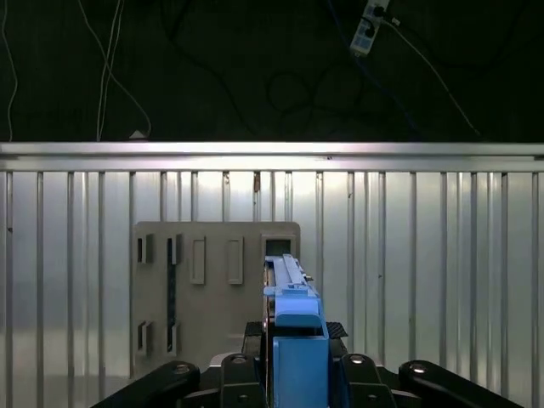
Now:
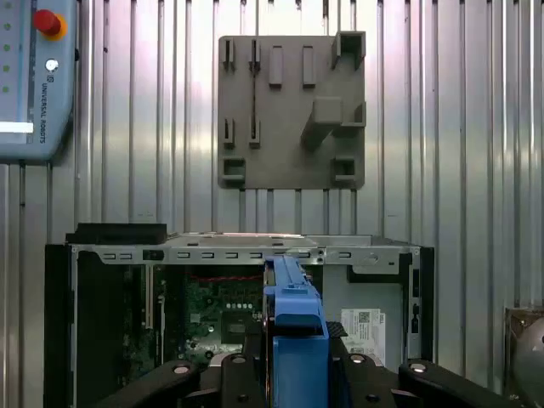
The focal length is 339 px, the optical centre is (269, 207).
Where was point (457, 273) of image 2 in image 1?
out of view
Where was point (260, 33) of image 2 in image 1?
[183, 218]
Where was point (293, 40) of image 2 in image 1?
[218, 228]
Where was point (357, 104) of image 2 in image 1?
hidden
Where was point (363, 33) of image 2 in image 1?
[293, 235]
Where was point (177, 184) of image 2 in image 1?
[91, 386]
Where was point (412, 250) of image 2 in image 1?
out of view
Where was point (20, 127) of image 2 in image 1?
out of view
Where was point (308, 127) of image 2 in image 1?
hidden
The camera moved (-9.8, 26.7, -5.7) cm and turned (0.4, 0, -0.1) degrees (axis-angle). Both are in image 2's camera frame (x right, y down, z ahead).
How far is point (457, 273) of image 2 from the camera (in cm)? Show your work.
Match in image 1: out of view, so can't triangulate
Depth ≈ 48.4 cm
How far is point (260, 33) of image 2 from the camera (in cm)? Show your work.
Match in image 1: (183, 218)
Lens distortion: small
Corrected for the turn = (183, 218) rotated by (-0.4, 0, 0.1) degrees = (183, 220)
Parallax in y = 220 - 33 = 187 px
Pixels from centre = 220 - 207 = 13 px
Depth = (focal length · move down - pixels from centre · move ahead) / parallax = (339 · 26.7 - 13 · (-5.7)) / 187 = (9051.3 - (-74.1)) / 187 = 9125.4 / 187 = 48.8 cm
